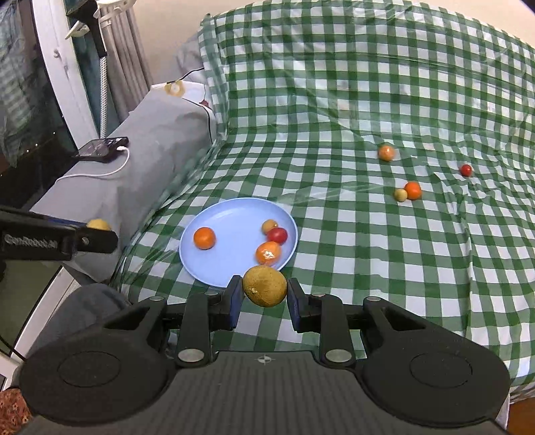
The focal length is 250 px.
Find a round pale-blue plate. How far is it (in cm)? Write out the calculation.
Location: (236, 221)
Edge pixels: (180, 257), (294, 221)
Span in the image = sqrt((294 - 180)**2 + (257 - 221)**2) = 120 px
Actual span ~ 20.0 cm
Depth = focal length * actual span / span in the image = 250 * 20.0 / 120 = 41.7 cm
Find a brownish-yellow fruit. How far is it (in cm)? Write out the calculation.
Location: (264, 284)
Edge pixels: (255, 303), (273, 269)
Span in the image = sqrt((273 - 255)**2 + (303 - 269)**2) = 38 px
Actual span ~ 2.2 cm
Depth = focal length * actual span / span in the image = 250 * 2.2 / 38 = 14.5 cm
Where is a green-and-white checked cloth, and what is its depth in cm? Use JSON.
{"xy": [313, 83], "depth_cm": 61.4}
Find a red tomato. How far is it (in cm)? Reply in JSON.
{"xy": [277, 234], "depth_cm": 40.4}
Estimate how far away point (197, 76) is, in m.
0.661
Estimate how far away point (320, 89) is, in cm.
61.8
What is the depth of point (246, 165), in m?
0.599
